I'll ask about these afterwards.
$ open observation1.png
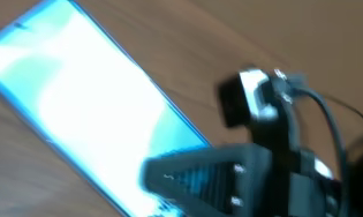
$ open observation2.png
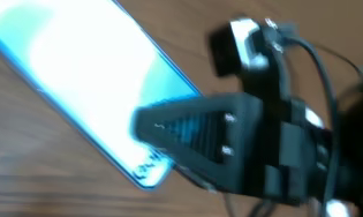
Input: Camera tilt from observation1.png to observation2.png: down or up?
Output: down
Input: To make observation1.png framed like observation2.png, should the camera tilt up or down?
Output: down
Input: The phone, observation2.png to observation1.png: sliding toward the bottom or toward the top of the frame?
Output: toward the bottom
